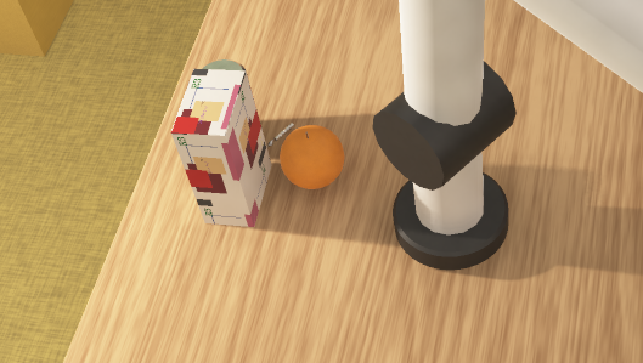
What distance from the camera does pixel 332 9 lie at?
5.030 feet

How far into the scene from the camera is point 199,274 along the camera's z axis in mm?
1277

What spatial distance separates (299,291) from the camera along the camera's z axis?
124.3 cm

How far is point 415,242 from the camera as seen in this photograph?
1222 mm

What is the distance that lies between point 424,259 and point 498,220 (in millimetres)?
95

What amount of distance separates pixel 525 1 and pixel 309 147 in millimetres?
457

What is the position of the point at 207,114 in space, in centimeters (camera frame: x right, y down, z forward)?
(-12.9, -7.5, 119.7)

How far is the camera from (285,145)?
51.30 inches

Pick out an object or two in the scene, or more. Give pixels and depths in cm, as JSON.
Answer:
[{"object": "box", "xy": [223, 146], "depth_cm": 119.0}]

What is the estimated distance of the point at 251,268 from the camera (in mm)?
1273

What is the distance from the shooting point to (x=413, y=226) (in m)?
1.236

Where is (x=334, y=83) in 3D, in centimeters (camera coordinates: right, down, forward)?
(1.8, -13.3, 144.2)

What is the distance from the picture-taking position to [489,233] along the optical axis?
3.990 feet
